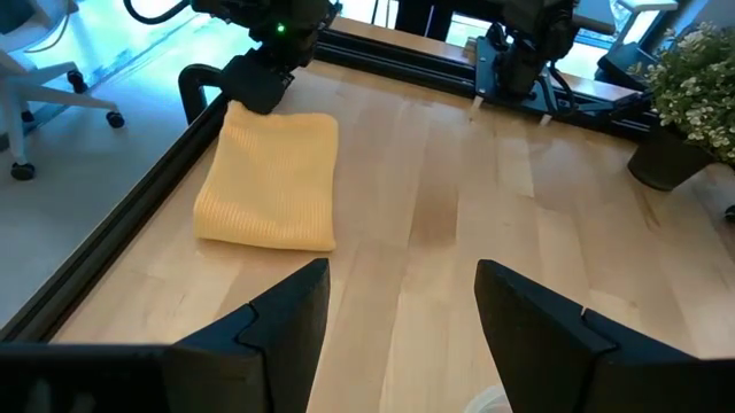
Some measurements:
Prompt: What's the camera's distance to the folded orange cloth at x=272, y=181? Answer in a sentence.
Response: The photo places the folded orange cloth at x=272, y=181 at a depth of 36.0 centimeters.

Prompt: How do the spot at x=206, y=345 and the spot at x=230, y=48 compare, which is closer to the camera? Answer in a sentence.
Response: Weighing the spot at x=206, y=345 against the spot at x=230, y=48 for camera distance, the nearer is the spot at x=206, y=345.

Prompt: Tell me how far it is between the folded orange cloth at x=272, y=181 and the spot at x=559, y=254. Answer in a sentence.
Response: Going straight from the folded orange cloth at x=272, y=181 to the spot at x=559, y=254 covers 31.1 centimeters.

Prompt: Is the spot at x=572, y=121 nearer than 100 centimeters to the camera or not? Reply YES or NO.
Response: YES

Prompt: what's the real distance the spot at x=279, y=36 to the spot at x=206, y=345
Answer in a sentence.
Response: A string stretched from the spot at x=279, y=36 to the spot at x=206, y=345 would measure 41.2 centimeters.

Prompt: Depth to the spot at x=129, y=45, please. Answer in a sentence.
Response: The photo places the spot at x=129, y=45 at a depth of 206.8 centimeters.

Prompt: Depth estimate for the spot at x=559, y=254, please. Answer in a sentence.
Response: The spot at x=559, y=254 has a depth from the camera of 39.9 centimeters.

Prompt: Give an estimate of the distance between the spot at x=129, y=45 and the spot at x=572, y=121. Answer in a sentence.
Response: Between the spot at x=129, y=45 and the spot at x=572, y=121, the distance is 237.9 centimeters.

